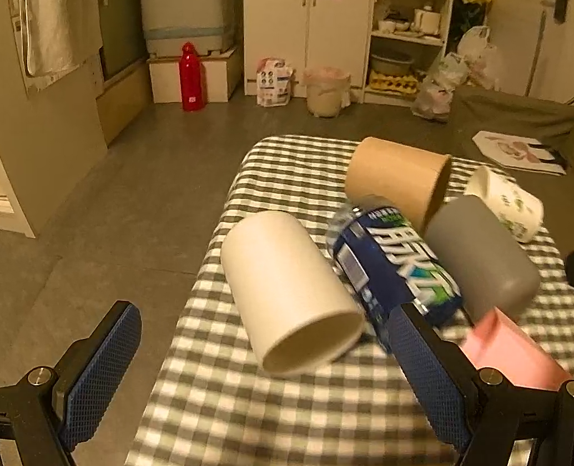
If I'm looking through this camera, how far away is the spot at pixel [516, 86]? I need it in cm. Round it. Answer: ~140 centimeters
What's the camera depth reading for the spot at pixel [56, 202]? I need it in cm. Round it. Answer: ~108 centimeters
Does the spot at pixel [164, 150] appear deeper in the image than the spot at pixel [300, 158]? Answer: yes
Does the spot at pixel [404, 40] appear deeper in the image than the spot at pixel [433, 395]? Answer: yes
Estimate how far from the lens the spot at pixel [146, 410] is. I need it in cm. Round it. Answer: ~19 centimeters
